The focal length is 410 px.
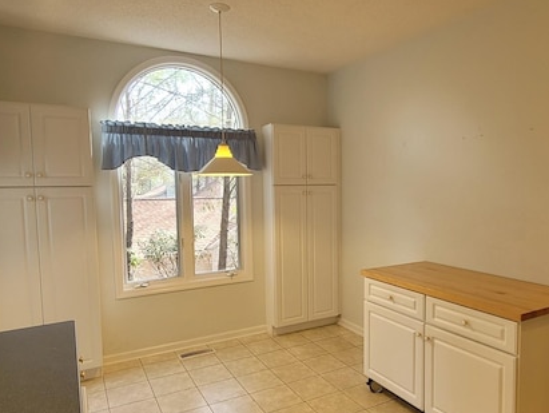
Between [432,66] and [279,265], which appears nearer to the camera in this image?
[432,66]

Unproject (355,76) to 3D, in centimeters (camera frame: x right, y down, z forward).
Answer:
(82, -128, 412)

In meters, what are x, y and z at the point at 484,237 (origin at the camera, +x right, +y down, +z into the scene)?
(1.48, 0.22, 2.82)

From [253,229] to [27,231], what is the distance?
1.91m

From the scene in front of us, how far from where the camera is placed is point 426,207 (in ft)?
10.9

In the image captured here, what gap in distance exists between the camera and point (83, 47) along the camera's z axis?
3.53 m

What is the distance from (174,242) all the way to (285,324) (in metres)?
1.36

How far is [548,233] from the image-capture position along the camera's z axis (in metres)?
2.40

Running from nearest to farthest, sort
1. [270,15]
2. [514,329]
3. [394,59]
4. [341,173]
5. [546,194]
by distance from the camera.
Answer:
[514,329] → [546,194] → [270,15] → [394,59] → [341,173]

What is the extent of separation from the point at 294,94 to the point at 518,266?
2.77 m

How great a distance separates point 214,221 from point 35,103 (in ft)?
5.67

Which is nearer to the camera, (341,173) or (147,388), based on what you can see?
(147,388)

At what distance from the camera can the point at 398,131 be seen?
359cm

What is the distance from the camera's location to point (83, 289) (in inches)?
129

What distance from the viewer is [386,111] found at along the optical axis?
3719 millimetres

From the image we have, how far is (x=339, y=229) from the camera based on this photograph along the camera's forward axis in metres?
4.38

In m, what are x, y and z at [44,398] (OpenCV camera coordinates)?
(-0.75, 0.63, 1.40)

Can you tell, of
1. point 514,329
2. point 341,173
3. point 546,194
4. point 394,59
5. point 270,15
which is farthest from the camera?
point 341,173

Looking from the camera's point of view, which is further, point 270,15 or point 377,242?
point 377,242

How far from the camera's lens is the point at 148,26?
3.23 m

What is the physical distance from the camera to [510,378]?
1.98 m

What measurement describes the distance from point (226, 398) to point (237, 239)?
63.9 inches

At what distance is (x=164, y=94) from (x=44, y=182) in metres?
1.33
